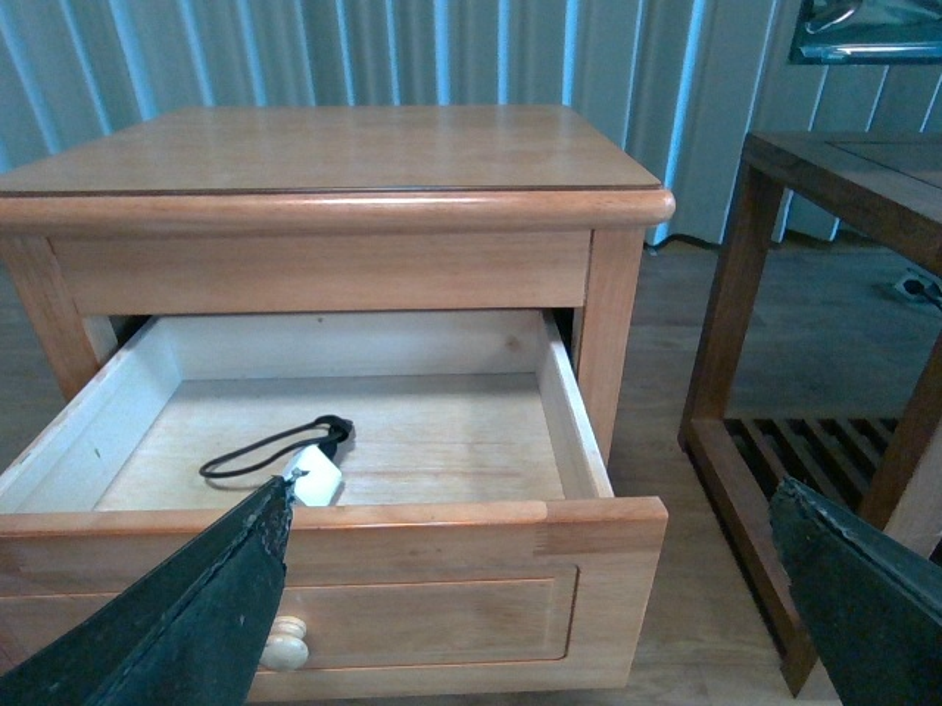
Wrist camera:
Identify whether the charger seen at 314,475 is left or right of the gripper in the image. Answer in a sentence.
With respect to the fingers, the charger seen at 314,475 is located on the left.
Along the gripper's pointing direction, would the charger seen at 314,475 lie beyond a 10 cm advance?
Yes
